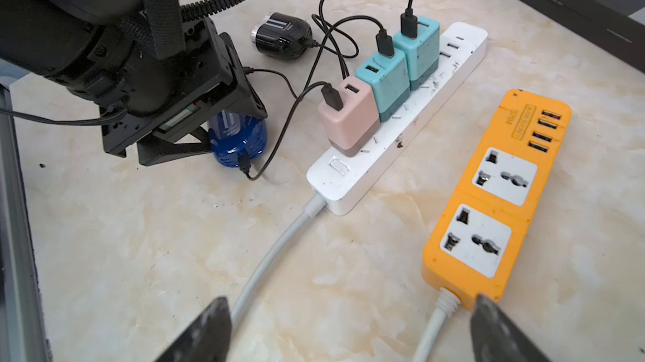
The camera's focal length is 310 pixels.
<question>Lateral shift needed to align the end effector with the orange power strip at column 500, row 192?
A) right 4.0 inches
B) left 4.0 inches</question>
<answer>A) right 4.0 inches</answer>
<question>How far apart sideways are the gripper tips and the white power strip at column 402, row 143, and in what direction?
A) left 1.7 inches
B) right 1.7 inches</question>
<answer>B) right 1.7 inches</answer>
<question>Is the separation between the pink adapter at column 347, row 119 and the tool tip below 10 inches?
A) Yes
B) No</question>
<answer>A) Yes</answer>
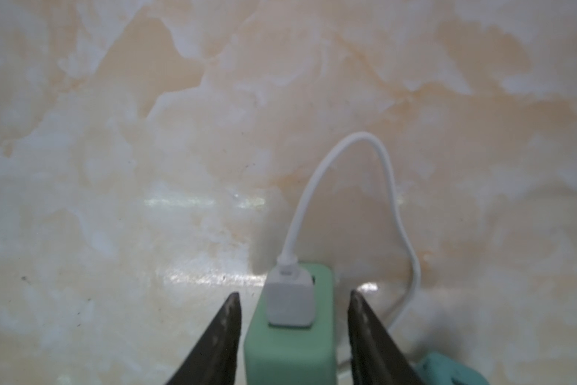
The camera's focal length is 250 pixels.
<question>Lateral shift needed to align the end effector with the teal charger at column 454, row 380?
A) left 2.2 inches
B) right 2.2 inches</question>
<answer>B) right 2.2 inches</answer>
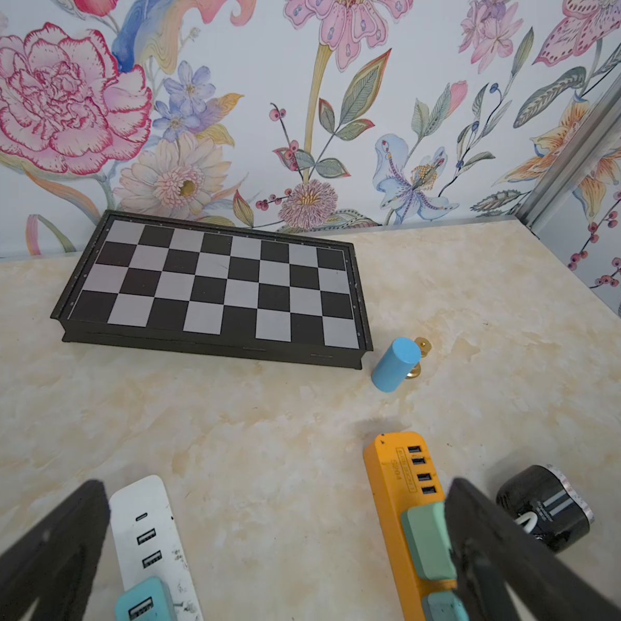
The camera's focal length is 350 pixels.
<question>Lateral shift needed to align the end effector with the white power strip at column 146, row 527?
A) right 3.7 inches
B) left 3.7 inches</question>
<answer>B) left 3.7 inches</answer>
